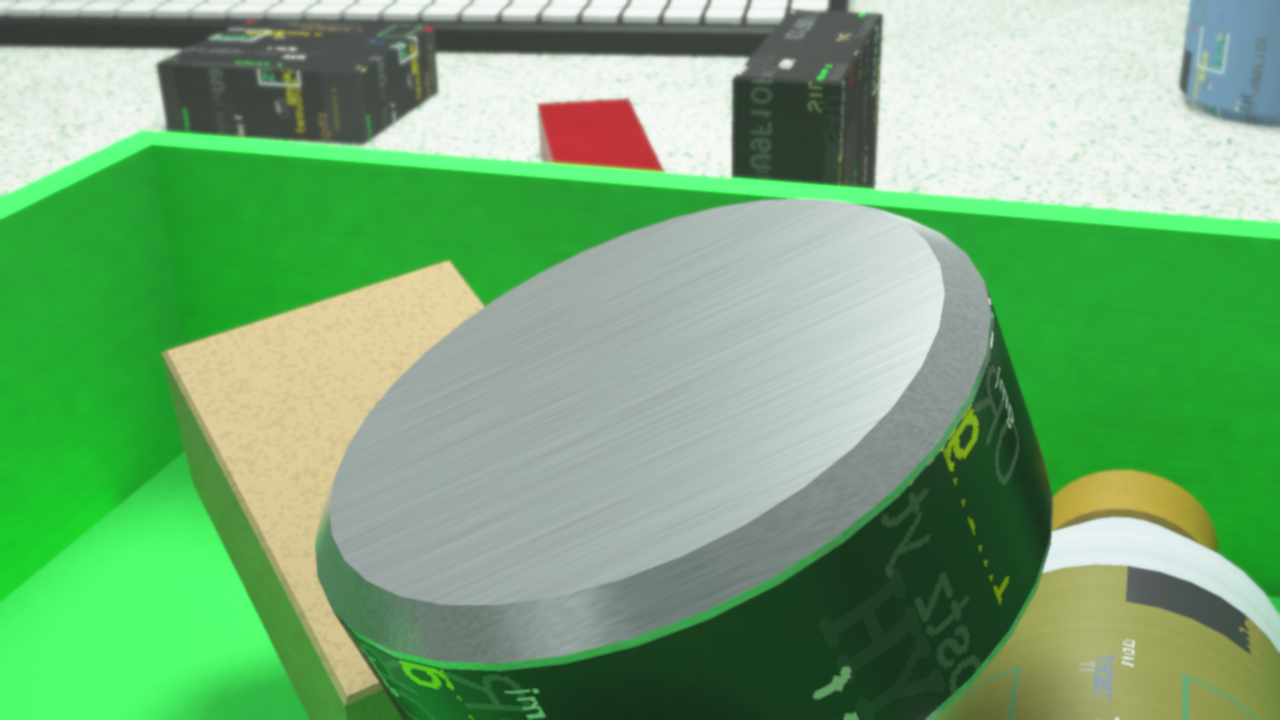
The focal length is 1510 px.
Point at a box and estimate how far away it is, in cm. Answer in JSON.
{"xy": [299, 81], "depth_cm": 57.0}
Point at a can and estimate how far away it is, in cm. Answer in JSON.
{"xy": [700, 484], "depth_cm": 15.2}
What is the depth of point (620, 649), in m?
0.143
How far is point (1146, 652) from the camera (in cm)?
19.2
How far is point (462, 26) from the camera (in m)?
0.696
